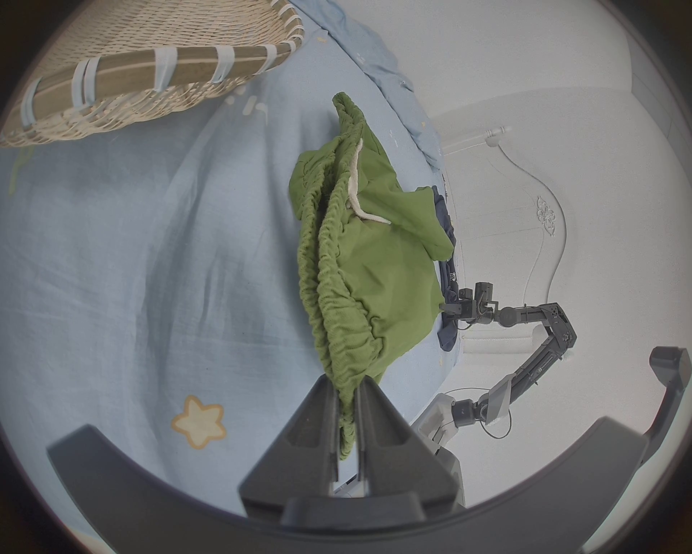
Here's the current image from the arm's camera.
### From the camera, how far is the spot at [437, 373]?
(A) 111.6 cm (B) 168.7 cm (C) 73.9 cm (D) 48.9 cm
D

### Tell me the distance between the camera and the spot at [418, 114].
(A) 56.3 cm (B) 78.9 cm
A

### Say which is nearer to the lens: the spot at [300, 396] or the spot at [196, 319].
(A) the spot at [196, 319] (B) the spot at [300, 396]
A

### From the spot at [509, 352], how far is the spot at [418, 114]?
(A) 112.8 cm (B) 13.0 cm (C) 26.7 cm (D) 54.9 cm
A

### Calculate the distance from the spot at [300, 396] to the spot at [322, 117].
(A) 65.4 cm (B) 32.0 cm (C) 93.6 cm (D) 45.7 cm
B

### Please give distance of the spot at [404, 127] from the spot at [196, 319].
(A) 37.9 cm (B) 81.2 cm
B

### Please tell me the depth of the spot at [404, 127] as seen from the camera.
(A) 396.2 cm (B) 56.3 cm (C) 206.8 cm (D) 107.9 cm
B

